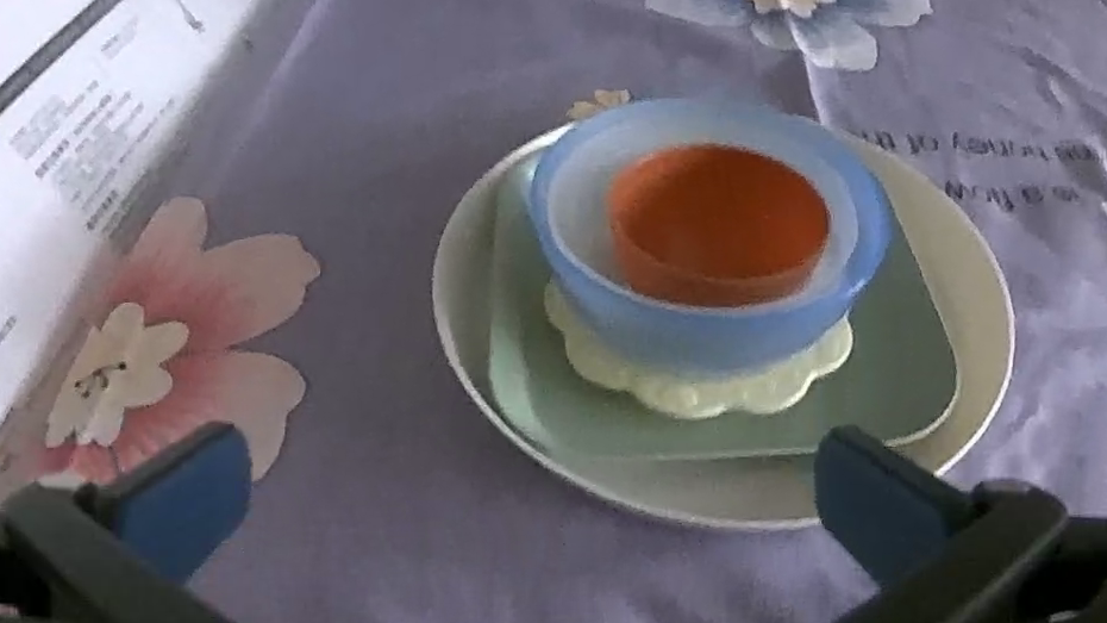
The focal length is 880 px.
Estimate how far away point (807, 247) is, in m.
0.248
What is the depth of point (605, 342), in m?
0.244
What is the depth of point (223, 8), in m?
0.462
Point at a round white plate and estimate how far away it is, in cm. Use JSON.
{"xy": [714, 492], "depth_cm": 22.1}
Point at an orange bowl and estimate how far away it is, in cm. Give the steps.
Position in the image: (708, 223)
Opposite edges: (610, 225), (829, 225)
Size in pixels = 829 - 610 = 219 px
Physical size ≈ 6.6 cm
Distance from the camera = focal length · physical size / size in pixels = 880 · 6.6 / 219 = 26.5 cm
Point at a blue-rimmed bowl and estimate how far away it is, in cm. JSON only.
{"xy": [714, 342], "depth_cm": 22.3}
